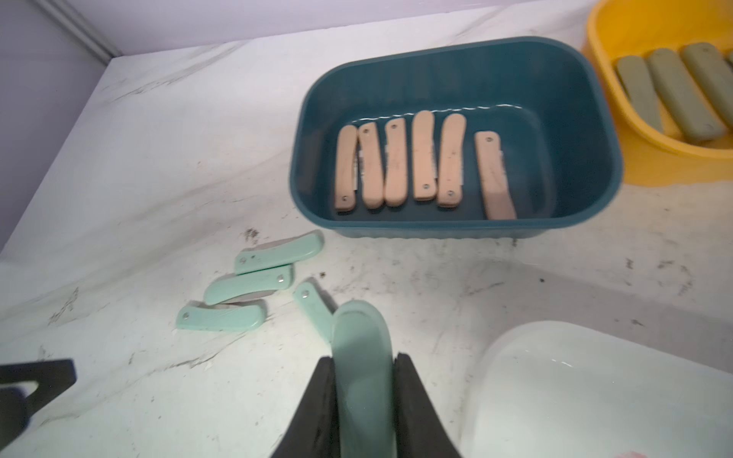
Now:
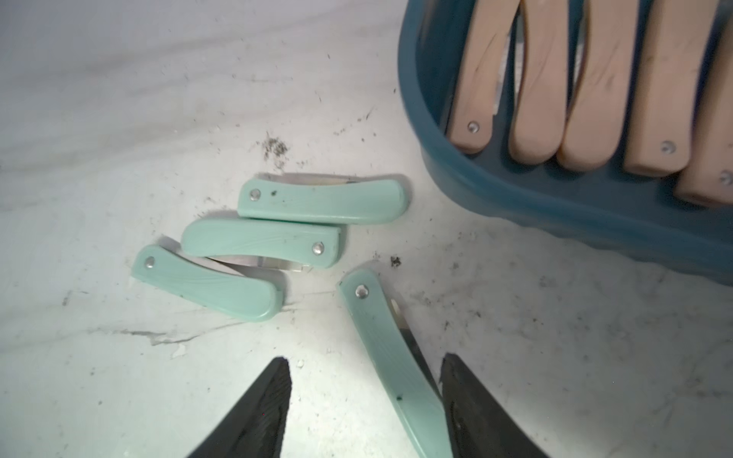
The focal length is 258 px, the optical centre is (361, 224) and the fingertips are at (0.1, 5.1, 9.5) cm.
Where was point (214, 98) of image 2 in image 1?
[214, 215]
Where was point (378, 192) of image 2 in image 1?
[306, 241]
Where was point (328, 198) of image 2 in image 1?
[282, 251]
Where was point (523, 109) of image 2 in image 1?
[364, 185]
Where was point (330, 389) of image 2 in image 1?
[298, 355]
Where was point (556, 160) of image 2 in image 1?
[386, 204]
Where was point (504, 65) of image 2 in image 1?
[354, 167]
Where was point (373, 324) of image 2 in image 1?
[313, 309]
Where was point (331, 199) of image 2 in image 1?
[283, 251]
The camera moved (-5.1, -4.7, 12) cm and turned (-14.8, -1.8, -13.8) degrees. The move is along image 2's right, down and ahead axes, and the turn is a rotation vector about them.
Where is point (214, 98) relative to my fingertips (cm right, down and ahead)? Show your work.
Same point in image 1: (214, 215)
Lens distortion: small, but non-square pixels can throw off triangulation
Depth ≈ 17.3 cm
Right of the camera ≈ -9.9 cm
Down from the camera ≈ -7.9 cm
Offset = (right, down, depth) − fingertips = (-9.9, -7.9, 17.3) − (0.1, 5.1, 9.5) = (-10.0, -13.0, 7.8) cm
If I closed now, would that point be between the fingertips? no
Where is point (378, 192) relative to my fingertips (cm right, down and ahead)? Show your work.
Same point in image 1: (306, 241)
Lens distortion: small
Corrected for the turn = (306, 241) rotated by (14.8, 1.8, 13.8) degrees = (319, 161)
Shift in x = 319 − 378 = -59 px
Pixels from centre = 319 − 361 = -42 px
Depth = (focal length × move right − pixels from centre × move ahead) / shift = (258 × (-5.1) − (-42) × 12) / (-59) = (-1315.8 − (-504)) / (-59) = -811.8 / (-59) = 13.8 cm
Right of the camera = (x − centre x) × depth / focal length = (378 − 361) × 13.8 / 258 = 0.9 cm
Down from the camera = (y − centre y) × depth / focal length = (192 − 224) × 13.8 / 258 = -1.7 cm
Offset = (right, down, depth) − fingertips = (0.9, -1.7, 13.8) − (0.1, 5.1, 9.5) = (0.8, -6.8, 4.3) cm
If I closed now, would that point be between the fingertips? no
